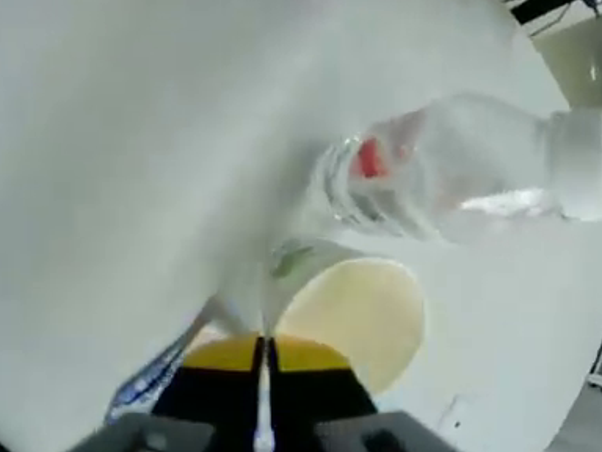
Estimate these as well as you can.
<question>Give the depth of the surface at x=145, y=380 relative to the camera. Report lengths in m.</question>
<answer>0.179</answer>
<question>camera to the surface at x=185, y=339 distance pls
Report lengths in m.</question>
<answer>0.193</answer>
<question>distance from camera to the surface at x=173, y=182 in m?</question>
<answer>0.185</answer>
<question>Estimate the real-world distance between the surface at x=173, y=182 and the surface at x=292, y=165. Report lengths in m.</question>
<answer>0.076</answer>
